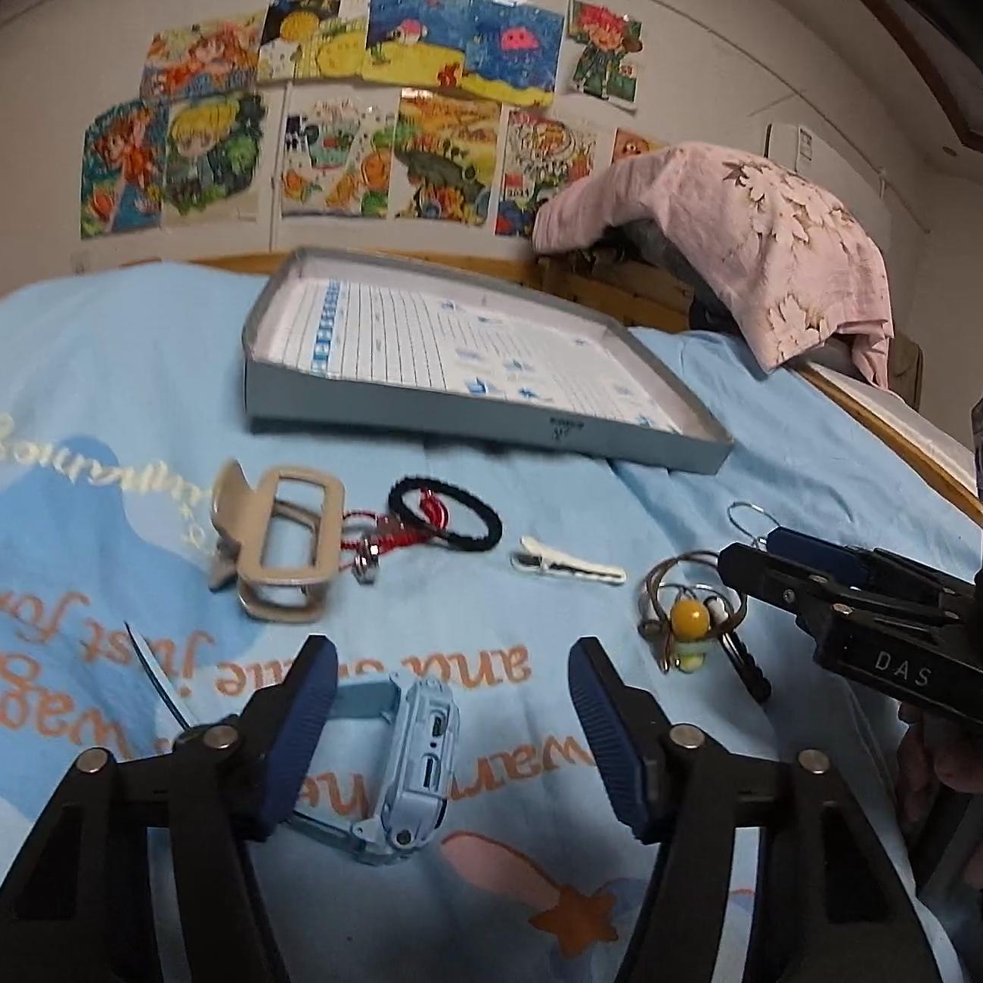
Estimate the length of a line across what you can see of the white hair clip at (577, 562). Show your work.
Physical span ~ 5.4 cm
Edges: (514, 551), (624, 570)
Span in pixels = sqrt((624 - 514)**2 + (570 - 551)**2) = 112 px
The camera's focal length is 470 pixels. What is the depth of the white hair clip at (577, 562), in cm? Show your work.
Distance from the camera = focal length * physical span / span in pixels = 470 * 5.4 / 112 = 22.7 cm
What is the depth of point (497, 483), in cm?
26.2
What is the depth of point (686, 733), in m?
0.073
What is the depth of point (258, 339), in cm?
26.4
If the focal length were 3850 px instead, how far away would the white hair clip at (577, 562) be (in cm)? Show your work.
Distance from the camera = focal length * physical span / span in pixels = 3850 * 5.4 / 112 = 185.6 cm
